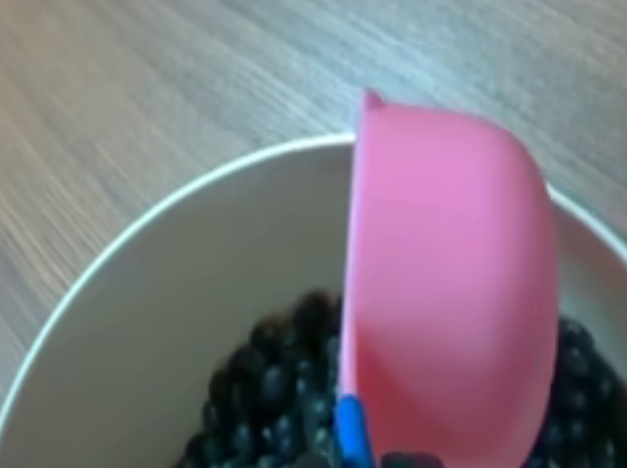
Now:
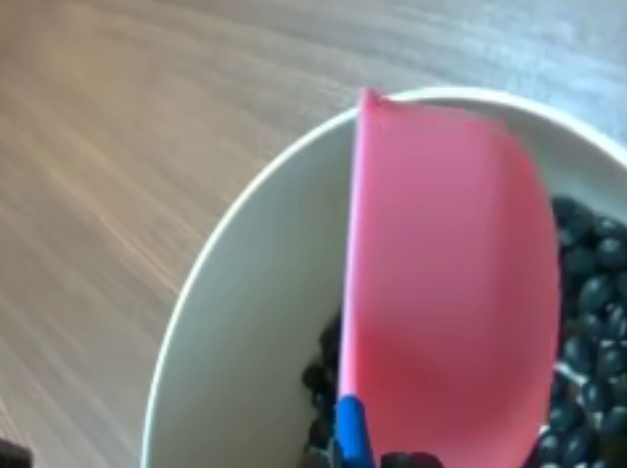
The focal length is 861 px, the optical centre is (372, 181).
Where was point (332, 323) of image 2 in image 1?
[224, 338]
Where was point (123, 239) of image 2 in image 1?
out of view
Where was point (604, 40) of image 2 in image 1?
[559, 120]
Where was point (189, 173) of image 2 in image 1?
[65, 112]
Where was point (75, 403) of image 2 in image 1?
out of view
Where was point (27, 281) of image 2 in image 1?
out of view
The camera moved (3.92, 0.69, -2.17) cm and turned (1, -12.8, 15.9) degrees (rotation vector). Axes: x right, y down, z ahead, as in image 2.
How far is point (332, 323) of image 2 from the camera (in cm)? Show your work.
Match in image 1: (224, 338)
Lens distortion: small
Corrected for the turn = (224, 338) rotated by (-1, 12.8, -15.9) degrees = (466, 360)
Shift in x = 466 - 332 = 134 px
Pixels from centre = 466 - 372 = 94 px
Depth = (focal length × move right - pixels from centre × move ahead) / shift = (861 × 3.92 - 94 × (-2.17)) / 134 = (3375.12 - (-203.98)) / 134 = 3579.1 / 134 = 26.7 cm
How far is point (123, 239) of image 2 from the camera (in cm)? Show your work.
Match in image 1: out of view, so can't triangulate
Estimated depth ≈ 45.4 cm
